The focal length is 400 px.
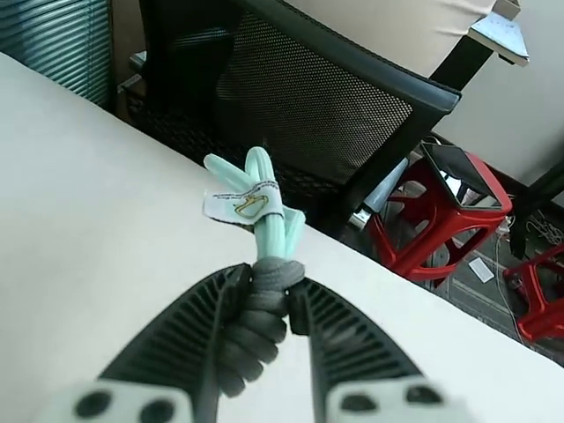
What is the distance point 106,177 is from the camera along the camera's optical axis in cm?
40.5

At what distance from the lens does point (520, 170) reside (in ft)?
7.098

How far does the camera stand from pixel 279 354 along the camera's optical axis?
0.360 meters

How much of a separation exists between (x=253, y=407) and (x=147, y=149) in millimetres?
293

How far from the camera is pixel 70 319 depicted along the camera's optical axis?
312mm

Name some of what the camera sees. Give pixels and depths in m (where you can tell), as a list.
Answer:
- small tag (231, 208): 0.162 m
- grey braided zipper cord (265, 308)
- black mesh chair (309, 97)

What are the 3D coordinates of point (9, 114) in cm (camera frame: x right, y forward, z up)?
(-28.9, 40.7, 10.0)

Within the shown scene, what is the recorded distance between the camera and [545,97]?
1.912m

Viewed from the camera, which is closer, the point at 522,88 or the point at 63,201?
the point at 63,201

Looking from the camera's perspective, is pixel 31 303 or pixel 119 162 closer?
pixel 31 303

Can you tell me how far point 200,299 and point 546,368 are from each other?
0.515m

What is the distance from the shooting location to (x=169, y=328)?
9.8 cm

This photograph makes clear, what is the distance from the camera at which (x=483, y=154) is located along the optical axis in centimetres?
220.3

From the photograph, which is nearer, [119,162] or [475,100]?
[119,162]

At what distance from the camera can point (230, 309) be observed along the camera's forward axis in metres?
0.116

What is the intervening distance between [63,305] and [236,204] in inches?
9.23

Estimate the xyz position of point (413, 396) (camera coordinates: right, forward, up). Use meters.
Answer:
(0.024, 0.080, -0.037)

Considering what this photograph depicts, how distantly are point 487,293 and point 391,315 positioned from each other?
1.416 metres
